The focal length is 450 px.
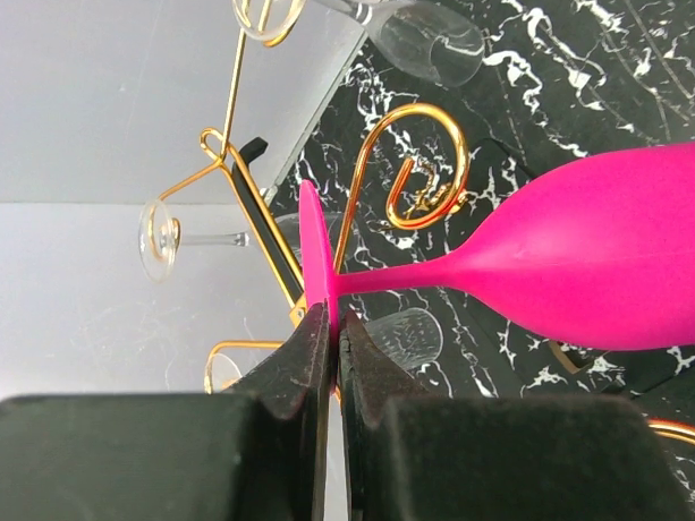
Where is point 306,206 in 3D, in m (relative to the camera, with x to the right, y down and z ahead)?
(-0.014, -0.018, 0.150)

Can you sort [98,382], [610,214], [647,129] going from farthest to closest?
[98,382] → [647,129] → [610,214]

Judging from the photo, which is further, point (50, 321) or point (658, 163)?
point (50, 321)

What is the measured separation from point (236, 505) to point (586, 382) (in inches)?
16.75

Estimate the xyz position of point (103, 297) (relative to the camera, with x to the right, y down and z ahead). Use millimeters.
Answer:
(-288, 44, 517)

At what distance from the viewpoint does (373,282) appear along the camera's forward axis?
15.2cm

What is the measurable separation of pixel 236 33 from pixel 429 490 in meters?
0.575

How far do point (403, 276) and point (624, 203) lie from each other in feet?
0.248

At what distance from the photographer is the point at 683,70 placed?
0.340m

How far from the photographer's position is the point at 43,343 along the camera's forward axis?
0.451 meters

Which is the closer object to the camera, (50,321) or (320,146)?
(50,321)

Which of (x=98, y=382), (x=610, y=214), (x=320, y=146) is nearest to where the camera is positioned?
(x=610, y=214)

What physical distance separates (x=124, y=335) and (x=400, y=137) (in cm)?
39.8

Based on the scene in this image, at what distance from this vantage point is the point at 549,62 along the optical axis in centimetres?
40.8

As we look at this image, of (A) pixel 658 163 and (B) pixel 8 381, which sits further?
(B) pixel 8 381

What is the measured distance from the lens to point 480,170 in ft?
1.455

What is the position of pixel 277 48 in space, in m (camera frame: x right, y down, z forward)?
(-0.088, -0.266, 0.551)

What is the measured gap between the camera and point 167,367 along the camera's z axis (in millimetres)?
506

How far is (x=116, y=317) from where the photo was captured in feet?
1.676

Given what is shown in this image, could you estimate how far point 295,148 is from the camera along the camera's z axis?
2.220 feet

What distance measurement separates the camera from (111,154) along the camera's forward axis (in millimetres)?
557

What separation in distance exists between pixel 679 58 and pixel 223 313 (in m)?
0.542

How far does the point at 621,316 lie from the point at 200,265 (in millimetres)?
564
